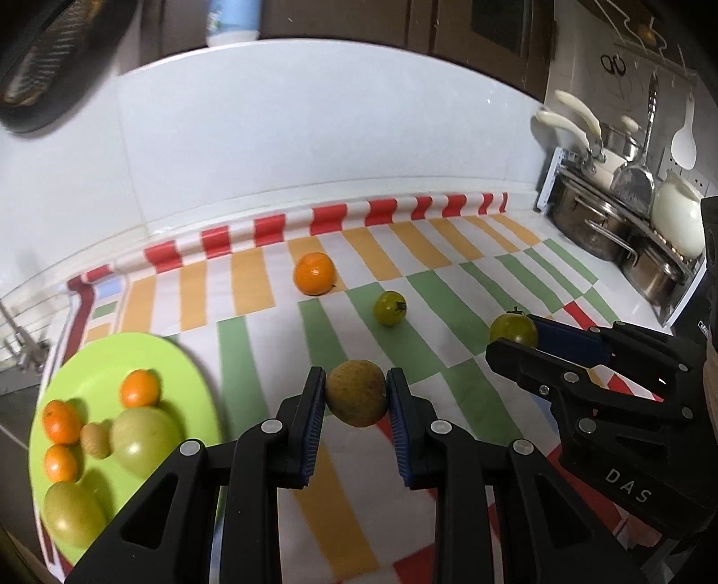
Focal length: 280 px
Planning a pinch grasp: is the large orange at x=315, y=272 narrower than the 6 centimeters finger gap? yes
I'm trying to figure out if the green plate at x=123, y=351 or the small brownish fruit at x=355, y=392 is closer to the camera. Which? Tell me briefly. Looks like the small brownish fruit.
